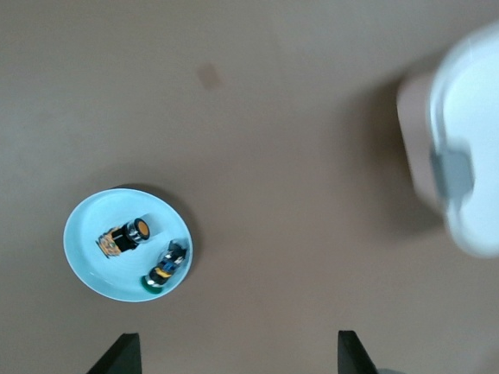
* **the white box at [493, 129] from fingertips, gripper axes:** 24.5 cm right, 12.9 cm up and 18.6 cm forward
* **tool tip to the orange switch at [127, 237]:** 36.3 cm
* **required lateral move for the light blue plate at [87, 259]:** left
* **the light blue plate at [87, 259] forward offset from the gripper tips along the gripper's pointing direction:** 34.9 cm
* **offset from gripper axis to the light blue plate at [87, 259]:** 26.2 cm left and 4.4 cm down
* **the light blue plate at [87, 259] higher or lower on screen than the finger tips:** higher
